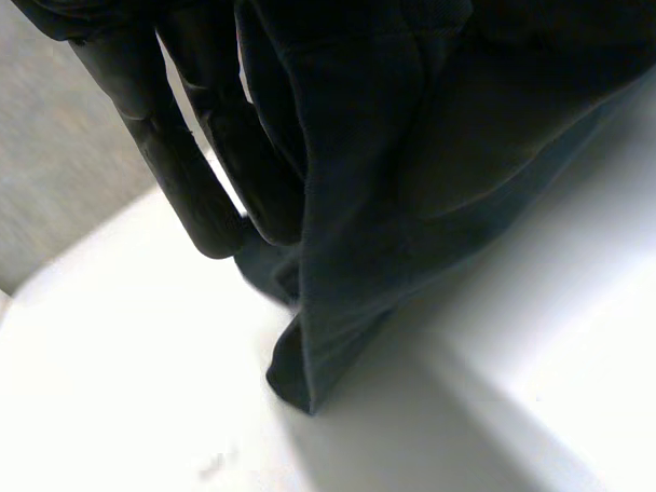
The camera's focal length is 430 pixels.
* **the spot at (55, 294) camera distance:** 57.6 cm.
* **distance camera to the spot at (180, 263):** 46.7 cm.
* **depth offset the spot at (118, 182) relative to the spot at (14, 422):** 29.7 cm.
